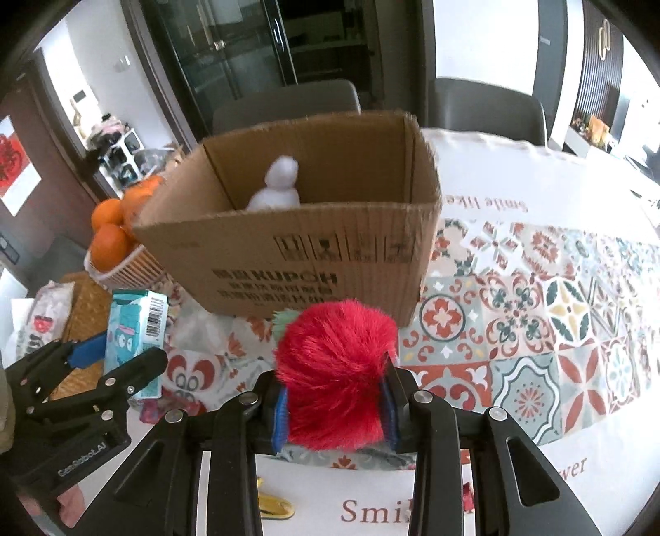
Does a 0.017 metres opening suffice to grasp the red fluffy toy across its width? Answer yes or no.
No.
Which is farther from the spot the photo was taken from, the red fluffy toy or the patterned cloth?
The patterned cloth.
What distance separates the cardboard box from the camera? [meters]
~0.138 metres.
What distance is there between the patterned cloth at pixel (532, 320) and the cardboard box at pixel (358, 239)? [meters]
~0.234 metres.
